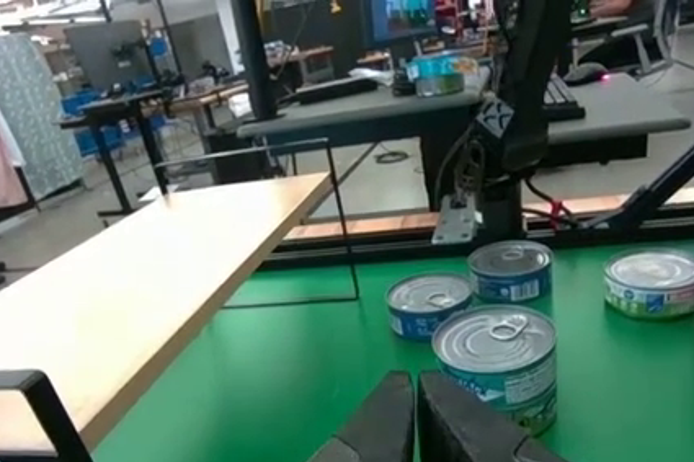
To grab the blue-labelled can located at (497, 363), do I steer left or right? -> Should be right.
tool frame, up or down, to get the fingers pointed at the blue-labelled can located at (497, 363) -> It's down.
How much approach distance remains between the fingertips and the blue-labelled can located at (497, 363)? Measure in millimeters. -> About 214 mm along the axis.
